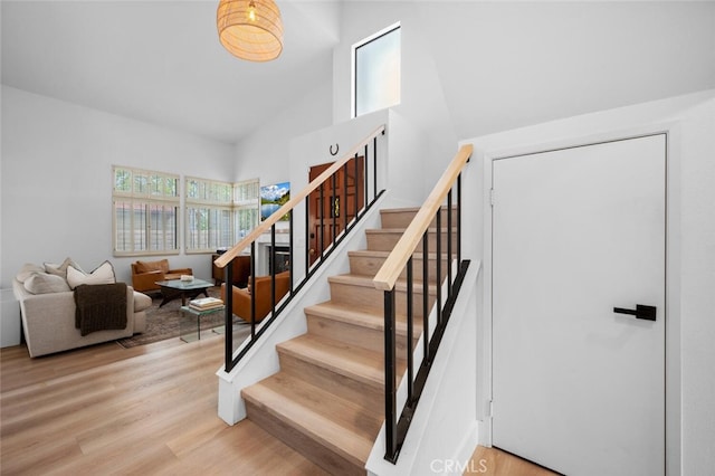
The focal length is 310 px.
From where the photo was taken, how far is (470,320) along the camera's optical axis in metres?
1.87

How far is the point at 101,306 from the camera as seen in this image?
349cm

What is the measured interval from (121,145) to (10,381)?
17.6 feet

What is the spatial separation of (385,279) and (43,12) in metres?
6.16

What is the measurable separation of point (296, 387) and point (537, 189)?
191 cm

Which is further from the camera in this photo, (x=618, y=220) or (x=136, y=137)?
(x=136, y=137)

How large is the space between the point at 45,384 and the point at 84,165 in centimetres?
507

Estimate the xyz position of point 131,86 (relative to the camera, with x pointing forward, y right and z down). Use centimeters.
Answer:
(573, -416, -278)

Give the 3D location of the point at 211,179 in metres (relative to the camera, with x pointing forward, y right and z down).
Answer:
(8.05, -3.76, -1.51)

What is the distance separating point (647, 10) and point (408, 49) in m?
3.52

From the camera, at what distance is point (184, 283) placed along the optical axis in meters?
5.21

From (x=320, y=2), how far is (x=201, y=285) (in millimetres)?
4926

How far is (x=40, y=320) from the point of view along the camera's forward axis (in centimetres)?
321

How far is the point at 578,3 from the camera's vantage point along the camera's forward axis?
1469mm

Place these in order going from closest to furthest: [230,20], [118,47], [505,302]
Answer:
1. [505,302]
2. [230,20]
3. [118,47]

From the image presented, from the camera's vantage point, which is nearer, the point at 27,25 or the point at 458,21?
the point at 458,21

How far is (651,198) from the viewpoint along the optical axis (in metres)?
1.47

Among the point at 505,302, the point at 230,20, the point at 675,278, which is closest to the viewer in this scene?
the point at 675,278

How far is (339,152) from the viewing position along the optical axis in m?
4.00

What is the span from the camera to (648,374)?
1.48 m

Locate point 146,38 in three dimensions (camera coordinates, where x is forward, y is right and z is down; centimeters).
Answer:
(484, -327, -309)

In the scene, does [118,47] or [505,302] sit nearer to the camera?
[505,302]

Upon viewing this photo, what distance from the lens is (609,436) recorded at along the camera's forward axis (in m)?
1.57
